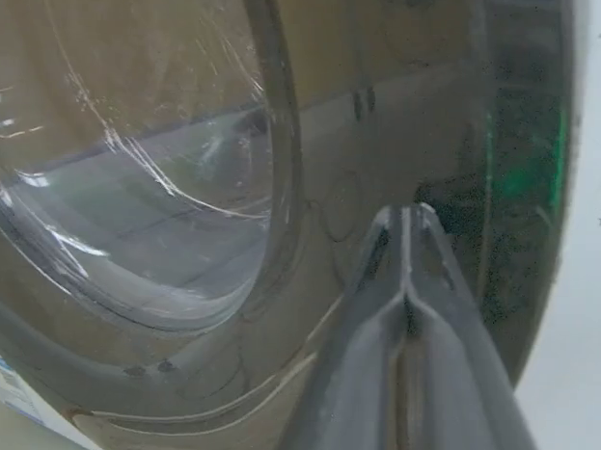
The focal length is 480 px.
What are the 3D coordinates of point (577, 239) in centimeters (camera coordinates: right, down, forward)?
(10.8, 0.6, 16.9)

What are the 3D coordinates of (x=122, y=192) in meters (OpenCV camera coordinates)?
(-0.122, -0.024, 0.360)

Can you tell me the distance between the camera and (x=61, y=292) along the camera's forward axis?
35.1cm

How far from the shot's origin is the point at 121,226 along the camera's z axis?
357 millimetres

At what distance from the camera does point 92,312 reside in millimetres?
337

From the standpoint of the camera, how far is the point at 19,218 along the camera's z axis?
36.9cm

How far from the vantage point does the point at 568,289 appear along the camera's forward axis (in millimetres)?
183

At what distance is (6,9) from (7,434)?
52.7 centimetres

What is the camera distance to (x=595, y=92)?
0.141 meters

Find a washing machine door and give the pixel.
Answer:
[72,91]

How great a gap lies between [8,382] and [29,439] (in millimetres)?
103

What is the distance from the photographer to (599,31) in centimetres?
12.9

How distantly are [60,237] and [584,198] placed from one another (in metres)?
0.339

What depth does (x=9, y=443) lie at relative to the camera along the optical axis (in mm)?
631
